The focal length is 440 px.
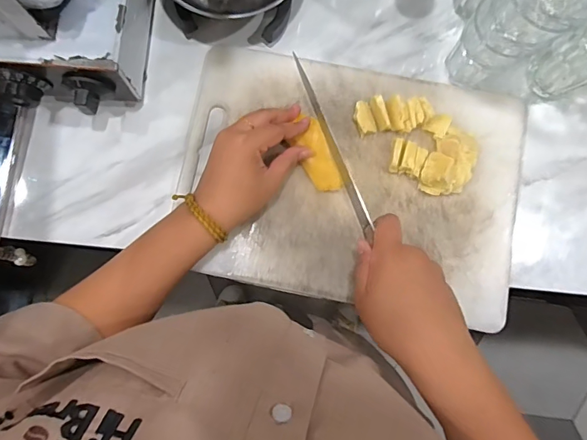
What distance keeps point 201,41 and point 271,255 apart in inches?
10.11

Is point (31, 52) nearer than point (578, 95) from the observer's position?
Yes

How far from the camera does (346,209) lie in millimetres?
457

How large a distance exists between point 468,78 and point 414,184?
13.2 cm

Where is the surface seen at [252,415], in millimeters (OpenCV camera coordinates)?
(-24, 112, 258)

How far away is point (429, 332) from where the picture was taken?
13.97 inches

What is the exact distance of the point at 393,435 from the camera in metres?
0.270

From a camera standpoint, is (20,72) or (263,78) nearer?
(20,72)

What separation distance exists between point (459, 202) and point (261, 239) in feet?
0.684

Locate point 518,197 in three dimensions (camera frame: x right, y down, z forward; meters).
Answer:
(0.235, -0.026, 0.482)

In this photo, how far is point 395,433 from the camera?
0.271 m

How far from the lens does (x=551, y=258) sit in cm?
47.5

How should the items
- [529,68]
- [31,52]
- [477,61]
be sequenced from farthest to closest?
[529,68]
[477,61]
[31,52]

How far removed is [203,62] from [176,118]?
7.1 centimetres

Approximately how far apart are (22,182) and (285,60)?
1.040 feet

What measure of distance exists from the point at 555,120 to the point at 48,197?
0.551 metres

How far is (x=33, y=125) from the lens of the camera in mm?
450

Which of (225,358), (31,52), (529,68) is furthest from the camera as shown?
(529,68)

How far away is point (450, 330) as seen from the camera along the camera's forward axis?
1.163 feet

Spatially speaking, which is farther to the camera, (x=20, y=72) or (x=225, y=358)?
(x=20, y=72)

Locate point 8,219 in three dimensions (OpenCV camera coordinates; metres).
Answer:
(-0.304, -0.001, 0.441)

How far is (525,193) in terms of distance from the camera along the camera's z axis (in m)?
0.484

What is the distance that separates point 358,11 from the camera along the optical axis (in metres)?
0.495
